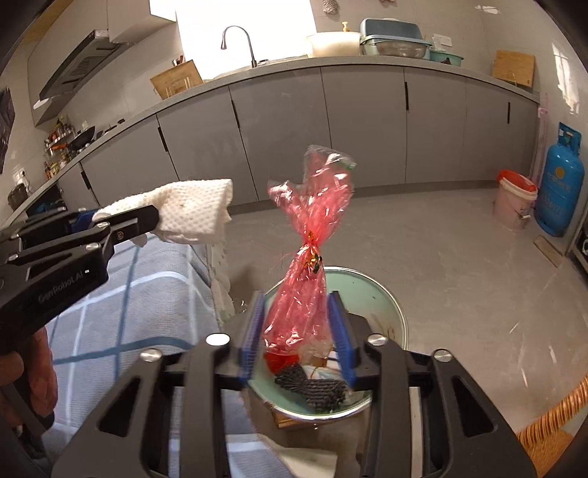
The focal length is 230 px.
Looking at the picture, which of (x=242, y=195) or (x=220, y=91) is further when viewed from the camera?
(x=242, y=195)

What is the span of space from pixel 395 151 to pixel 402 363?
1194 mm

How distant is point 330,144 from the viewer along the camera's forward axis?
1.027 metres

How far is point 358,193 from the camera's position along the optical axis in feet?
3.932

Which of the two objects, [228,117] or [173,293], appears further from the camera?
[228,117]

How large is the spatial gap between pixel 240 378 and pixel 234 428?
0.545ft

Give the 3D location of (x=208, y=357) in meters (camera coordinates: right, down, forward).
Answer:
(-0.029, 0.039, 0.065)

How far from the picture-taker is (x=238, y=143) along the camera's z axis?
102.3 centimetres

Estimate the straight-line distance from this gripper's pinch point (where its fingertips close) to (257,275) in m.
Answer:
0.828

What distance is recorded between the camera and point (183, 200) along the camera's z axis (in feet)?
0.478

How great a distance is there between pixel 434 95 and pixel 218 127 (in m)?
1.100

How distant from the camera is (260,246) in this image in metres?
1.069

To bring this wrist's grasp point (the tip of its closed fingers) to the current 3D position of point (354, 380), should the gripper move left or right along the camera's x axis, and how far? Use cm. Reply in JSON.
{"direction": "right", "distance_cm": 1.8}

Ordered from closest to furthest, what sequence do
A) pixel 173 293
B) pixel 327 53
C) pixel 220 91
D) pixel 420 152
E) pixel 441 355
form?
pixel 441 355
pixel 173 293
pixel 327 53
pixel 220 91
pixel 420 152

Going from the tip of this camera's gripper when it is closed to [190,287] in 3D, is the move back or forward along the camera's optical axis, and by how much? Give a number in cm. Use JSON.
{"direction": "forward", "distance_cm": 14.1}

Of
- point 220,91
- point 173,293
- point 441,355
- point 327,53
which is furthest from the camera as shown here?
point 220,91

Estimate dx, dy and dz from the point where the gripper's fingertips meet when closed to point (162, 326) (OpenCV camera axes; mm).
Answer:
(-137, 51, 63)

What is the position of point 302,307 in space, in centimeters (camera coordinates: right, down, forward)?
(0.4, 3.6, 12.2)

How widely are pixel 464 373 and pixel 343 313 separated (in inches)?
2.31

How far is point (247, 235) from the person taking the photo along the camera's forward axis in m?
1.150

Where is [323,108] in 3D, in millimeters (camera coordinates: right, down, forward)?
(131, -610, 910)

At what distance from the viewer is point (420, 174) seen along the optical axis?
3.603 feet

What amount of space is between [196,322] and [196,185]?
165 millimetres

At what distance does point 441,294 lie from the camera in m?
0.684

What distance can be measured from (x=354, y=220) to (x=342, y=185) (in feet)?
3.220

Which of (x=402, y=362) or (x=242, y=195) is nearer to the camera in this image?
(x=402, y=362)

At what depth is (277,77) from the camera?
81.5 cm
